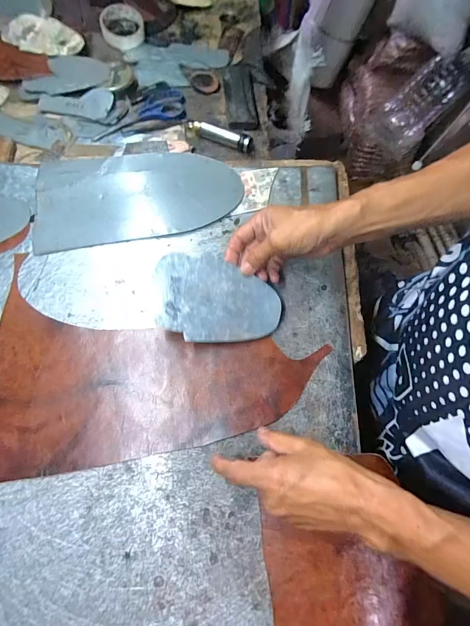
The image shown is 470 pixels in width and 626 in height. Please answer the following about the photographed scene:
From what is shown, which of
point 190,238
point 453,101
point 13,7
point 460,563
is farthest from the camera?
point 453,101

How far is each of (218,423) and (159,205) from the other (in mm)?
318

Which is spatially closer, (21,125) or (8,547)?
(8,547)

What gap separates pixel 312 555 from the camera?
0.349 m

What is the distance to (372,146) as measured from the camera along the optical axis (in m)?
1.522

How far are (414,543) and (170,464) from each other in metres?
0.241

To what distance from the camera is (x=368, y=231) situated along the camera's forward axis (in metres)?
0.382

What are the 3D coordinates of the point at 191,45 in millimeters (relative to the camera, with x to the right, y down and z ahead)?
(-91, -559, 723)

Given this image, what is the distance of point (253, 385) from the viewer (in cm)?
41.8

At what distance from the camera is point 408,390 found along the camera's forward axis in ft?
1.169

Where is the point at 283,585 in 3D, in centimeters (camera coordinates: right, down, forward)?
(4.8, 27.0, 34.3)

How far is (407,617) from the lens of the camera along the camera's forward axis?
34.7cm

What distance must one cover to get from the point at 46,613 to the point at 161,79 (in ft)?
2.600

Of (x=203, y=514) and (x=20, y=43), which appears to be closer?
(x=203, y=514)

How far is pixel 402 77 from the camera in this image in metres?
1.564

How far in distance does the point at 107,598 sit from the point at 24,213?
494 millimetres

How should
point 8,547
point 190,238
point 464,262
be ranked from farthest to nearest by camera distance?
point 190,238
point 8,547
point 464,262

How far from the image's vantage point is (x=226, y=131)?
1.881ft

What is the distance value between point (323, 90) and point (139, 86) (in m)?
1.569

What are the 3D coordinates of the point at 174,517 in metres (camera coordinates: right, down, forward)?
(-0.065, 0.217, 0.367)

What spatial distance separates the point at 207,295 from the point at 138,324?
0.102 meters

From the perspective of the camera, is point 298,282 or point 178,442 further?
point 298,282

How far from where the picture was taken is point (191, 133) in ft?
1.962
